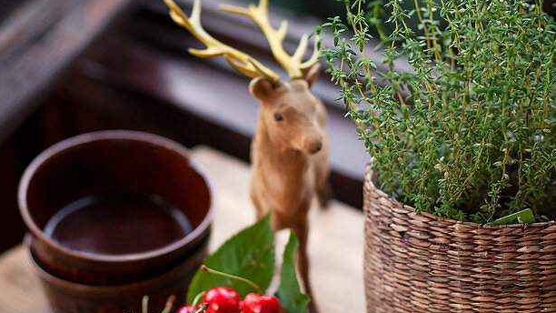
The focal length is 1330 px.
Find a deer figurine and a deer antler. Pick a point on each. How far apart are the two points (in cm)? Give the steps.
Deer figurine: pixel (277, 128), depth ≈ 73.3 cm
Deer antler: pixel (217, 45), depth ≈ 74.4 cm
Gap in the image plane ≈ 5.8 cm
Depth gap = 74.4 − 73.3 = 1.1 cm
Straight-line distance = √(gap in the image plane² + depth gap²) = √(5.8² + 1.1²) = 5.9 cm
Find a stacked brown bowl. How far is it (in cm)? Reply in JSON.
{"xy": [114, 227], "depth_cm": 86.2}
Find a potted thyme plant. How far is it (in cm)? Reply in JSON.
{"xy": [459, 168], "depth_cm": 66.0}
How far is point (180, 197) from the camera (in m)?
0.869
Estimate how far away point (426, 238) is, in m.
0.671
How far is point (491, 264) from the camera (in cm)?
65.9
